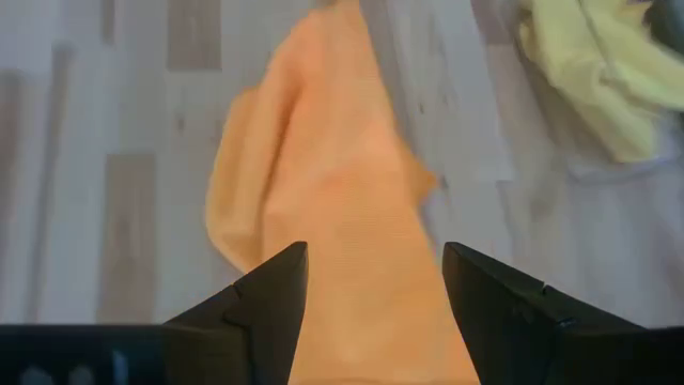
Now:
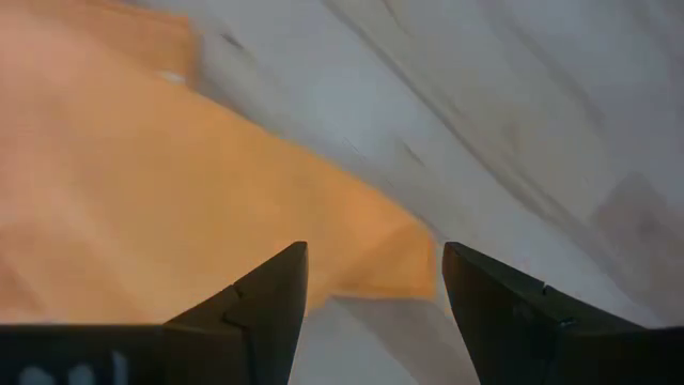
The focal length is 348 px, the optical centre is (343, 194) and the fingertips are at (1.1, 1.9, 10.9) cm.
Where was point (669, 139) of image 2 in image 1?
out of view
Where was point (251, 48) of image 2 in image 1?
[452, 190]
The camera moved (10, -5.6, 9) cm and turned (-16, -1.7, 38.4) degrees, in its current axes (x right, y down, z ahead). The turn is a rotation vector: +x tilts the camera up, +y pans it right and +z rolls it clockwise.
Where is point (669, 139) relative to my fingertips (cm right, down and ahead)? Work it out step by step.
Same point in image 1: out of view, so can't triangulate
Depth by eye ≈ 20.1 cm
Right of the camera ≈ 19.1 cm
Down from the camera ≈ -3.2 cm
From the fingertips = (right, down, depth) - fingertips = (19.1, -3.2, 20.1) - (1.1, 1.9, 10.9) = (18.0, -5.1, 9.2) cm
Between the fingers? no
